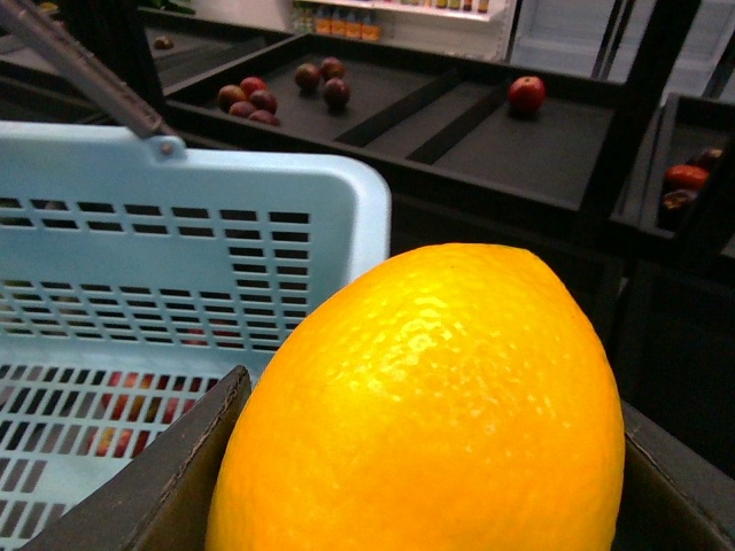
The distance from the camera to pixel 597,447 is 6.6 cm.
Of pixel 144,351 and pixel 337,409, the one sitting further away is pixel 144,351.
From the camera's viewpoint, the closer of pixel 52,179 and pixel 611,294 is pixel 52,179.
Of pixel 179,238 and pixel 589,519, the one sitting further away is pixel 179,238.
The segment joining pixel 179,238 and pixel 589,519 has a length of 28.0 cm.
